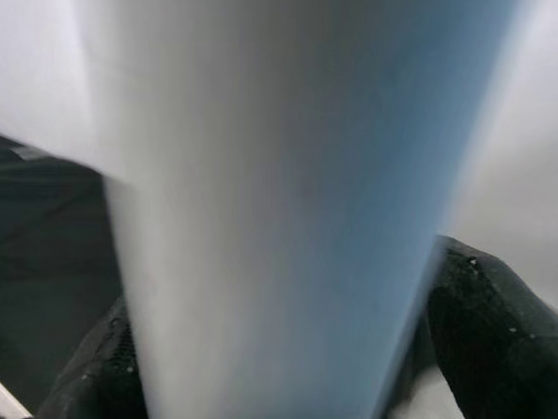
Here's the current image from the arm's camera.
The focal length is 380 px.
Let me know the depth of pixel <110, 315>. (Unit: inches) 2.9
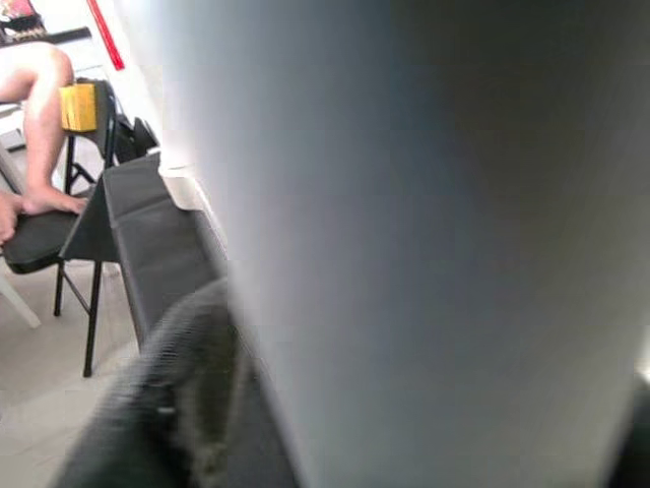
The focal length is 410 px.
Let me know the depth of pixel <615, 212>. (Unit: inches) 2.0
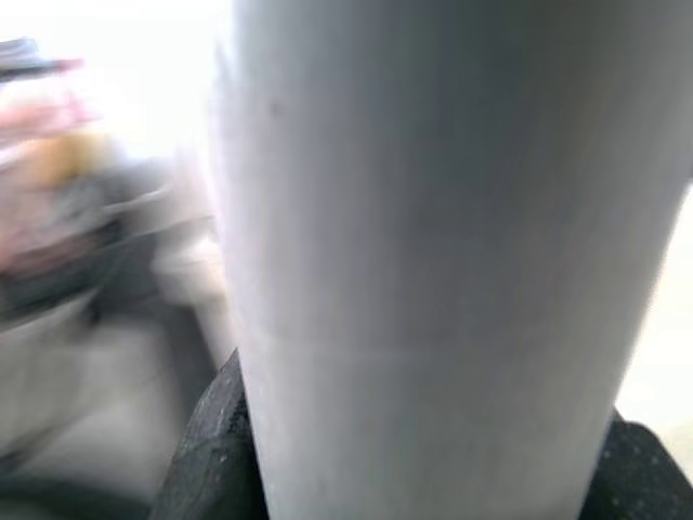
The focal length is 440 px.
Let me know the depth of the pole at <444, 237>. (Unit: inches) 1.8
